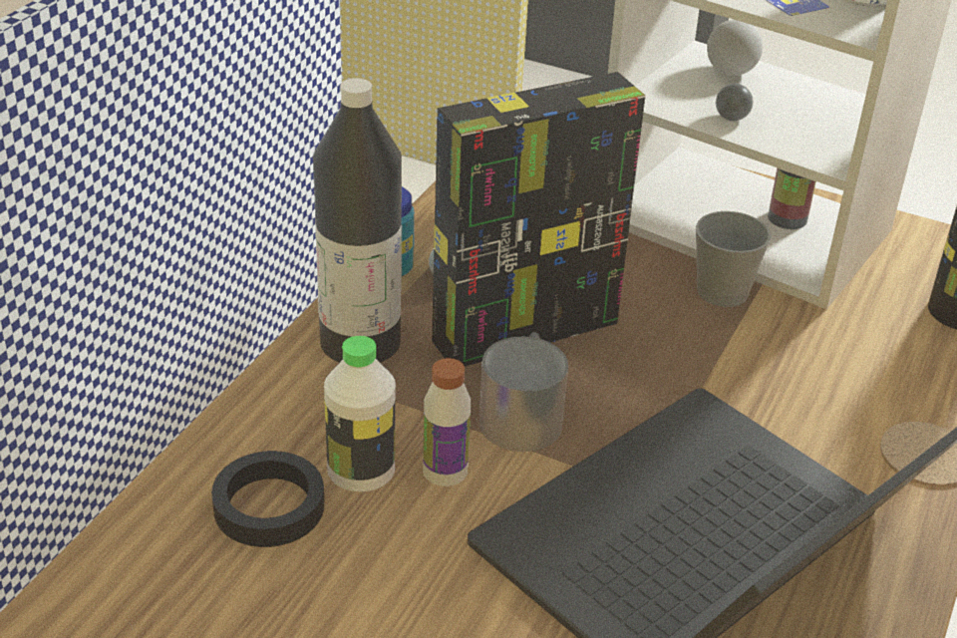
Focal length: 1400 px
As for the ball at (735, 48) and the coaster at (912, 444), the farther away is the ball.
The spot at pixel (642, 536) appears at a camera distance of 1.29 meters.
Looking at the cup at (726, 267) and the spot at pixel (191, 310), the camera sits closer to the cup at (726, 267).
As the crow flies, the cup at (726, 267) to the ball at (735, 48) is 0.28 meters.
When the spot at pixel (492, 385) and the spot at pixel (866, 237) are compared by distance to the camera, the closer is the spot at pixel (492, 385).
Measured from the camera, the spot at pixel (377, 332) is 1.47 meters away.
